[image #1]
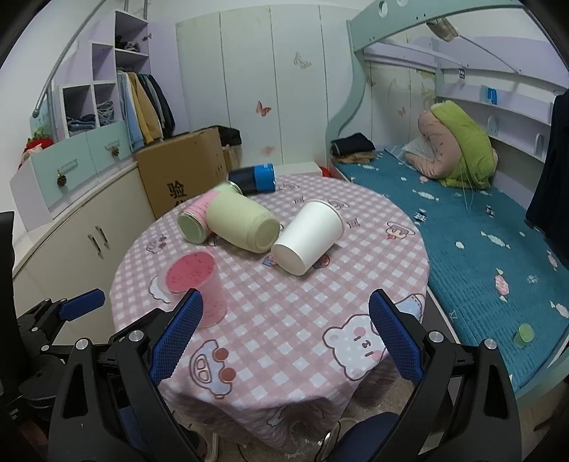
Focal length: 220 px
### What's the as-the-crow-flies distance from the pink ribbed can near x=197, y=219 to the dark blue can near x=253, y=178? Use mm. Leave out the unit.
199

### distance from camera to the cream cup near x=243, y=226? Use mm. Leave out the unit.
296

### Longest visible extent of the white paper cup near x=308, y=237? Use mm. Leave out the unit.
106

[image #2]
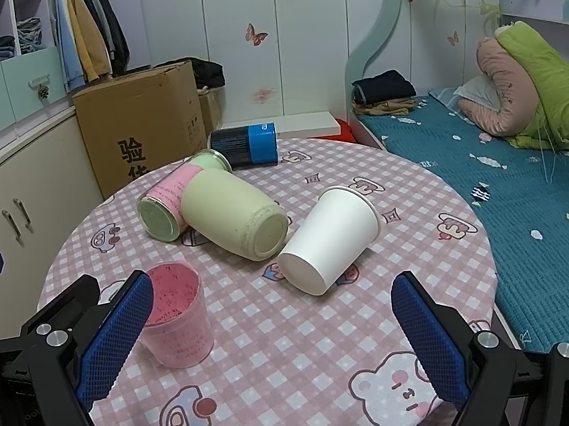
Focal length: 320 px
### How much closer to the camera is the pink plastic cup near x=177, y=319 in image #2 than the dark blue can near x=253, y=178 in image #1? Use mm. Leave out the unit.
307

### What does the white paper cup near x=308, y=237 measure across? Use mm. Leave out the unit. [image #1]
60

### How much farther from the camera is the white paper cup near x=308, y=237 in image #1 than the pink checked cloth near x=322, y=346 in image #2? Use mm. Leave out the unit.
39

